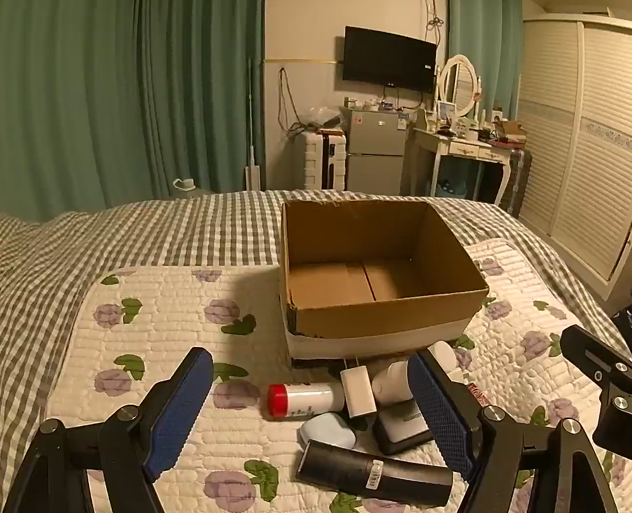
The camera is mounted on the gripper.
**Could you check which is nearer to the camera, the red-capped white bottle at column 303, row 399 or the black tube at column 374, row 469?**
black tube

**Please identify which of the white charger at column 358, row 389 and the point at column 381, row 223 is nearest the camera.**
white charger at column 358, row 389

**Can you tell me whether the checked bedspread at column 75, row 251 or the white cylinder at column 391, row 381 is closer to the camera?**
white cylinder

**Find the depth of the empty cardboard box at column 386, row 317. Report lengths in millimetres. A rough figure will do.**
281

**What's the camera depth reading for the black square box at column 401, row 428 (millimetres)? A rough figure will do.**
250

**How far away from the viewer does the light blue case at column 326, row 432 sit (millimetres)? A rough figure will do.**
262

